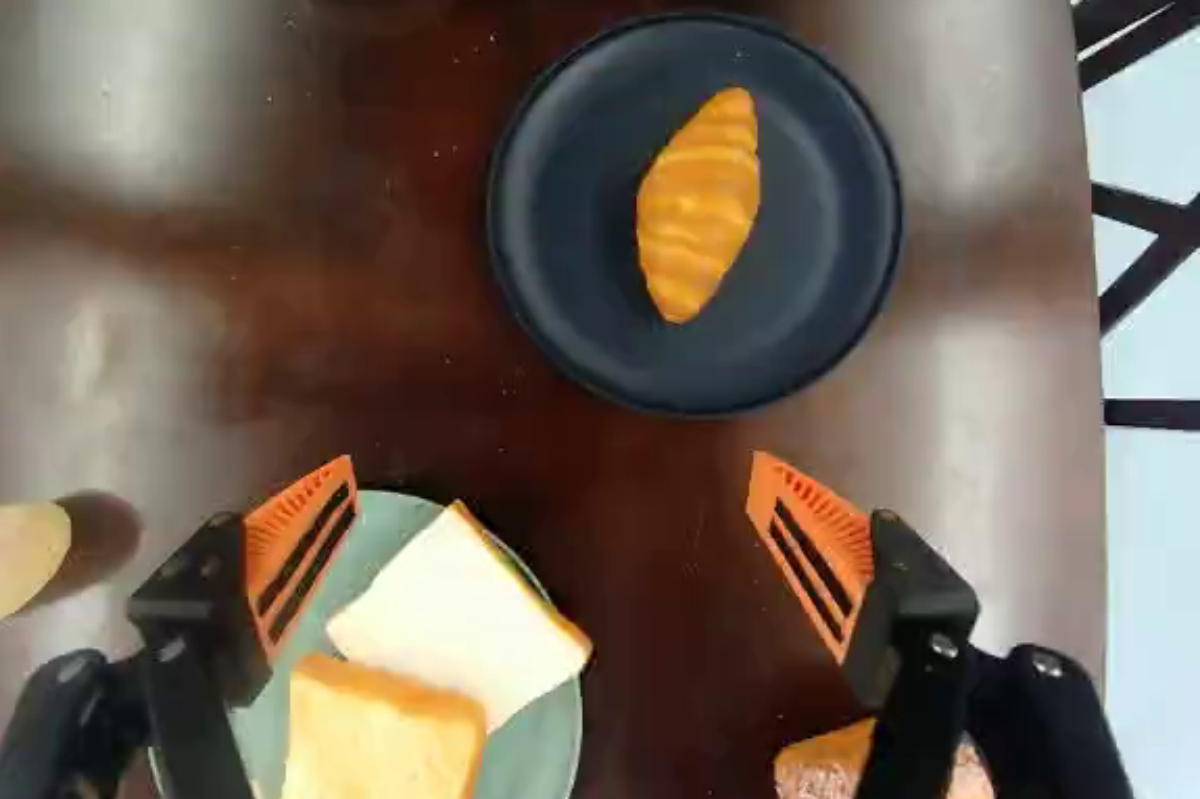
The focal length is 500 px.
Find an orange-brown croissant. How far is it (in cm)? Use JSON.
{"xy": [696, 209], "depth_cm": 27.8}
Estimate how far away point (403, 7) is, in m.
0.337
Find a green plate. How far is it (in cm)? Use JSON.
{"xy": [529, 758], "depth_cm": 29.3}
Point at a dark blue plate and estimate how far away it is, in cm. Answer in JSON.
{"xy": [798, 299], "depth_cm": 31.4}
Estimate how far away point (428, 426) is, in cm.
31.8
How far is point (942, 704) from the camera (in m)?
0.092
